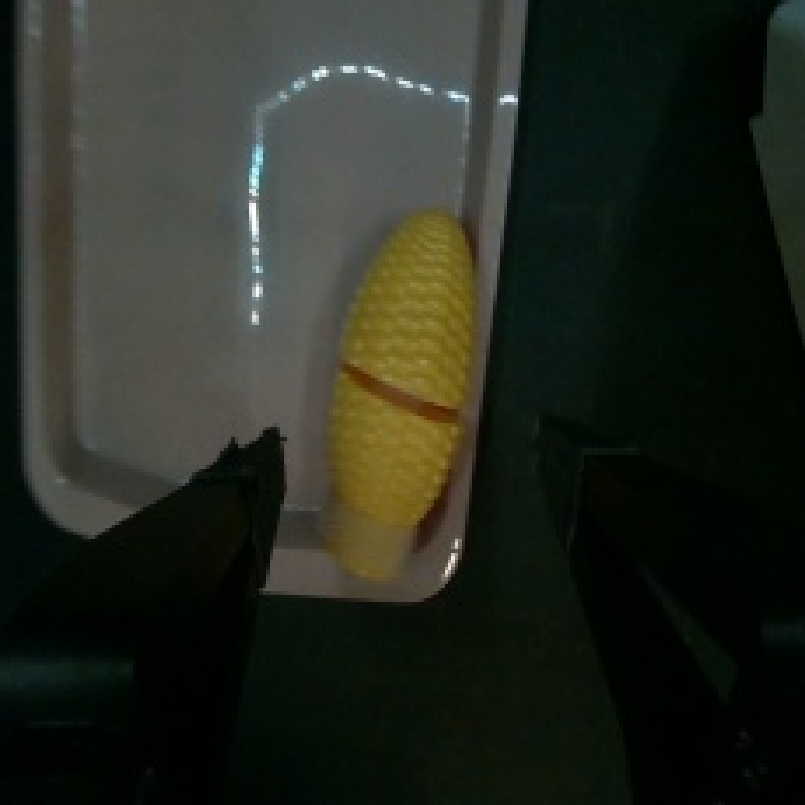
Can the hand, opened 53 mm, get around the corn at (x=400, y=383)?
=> Yes
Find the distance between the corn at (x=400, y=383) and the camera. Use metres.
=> It's 0.142 m away.
